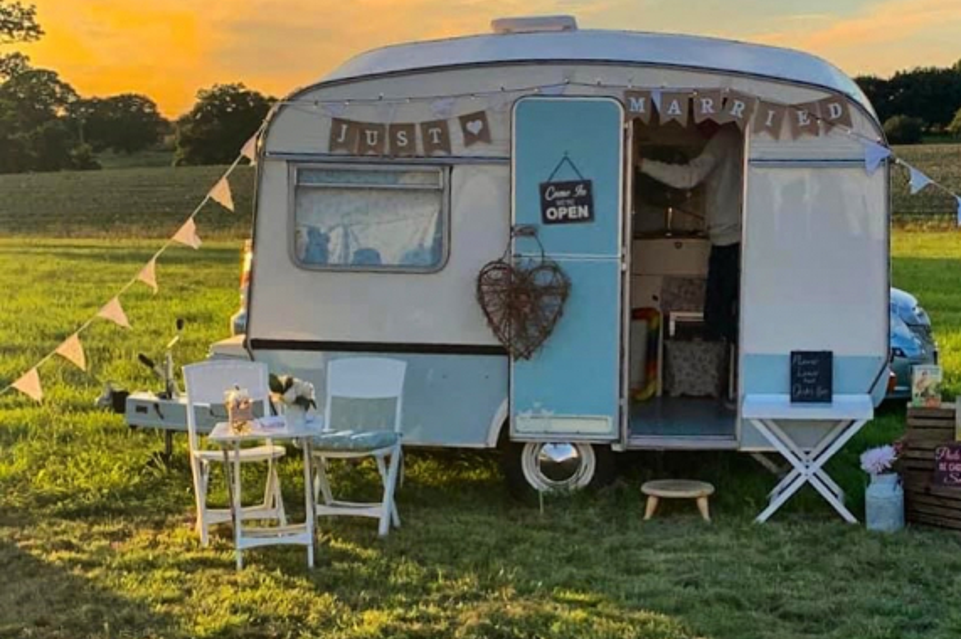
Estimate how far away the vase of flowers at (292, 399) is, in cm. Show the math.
Opposite edges: (292, 375), (292, 425)
Physical span ~ 26.2 cm
Span in the image = 425 - 375 = 50 px
Focal length ~ 1240 px
Distance from the camera = focal length * physical span / span in the image = 1240 * 26.2 / 50 = 649.8 cm
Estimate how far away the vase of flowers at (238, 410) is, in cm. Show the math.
Opposite edges: (235, 386), (242, 434)
Physical span ~ 23.8 cm
Span in the image = sqrt((242 - 235)**2 + (434 - 386)**2) = 49 px
Distance from the camera = focal length * physical span / span in the image = 1240 * 23.8 / 49 = 602.3 cm
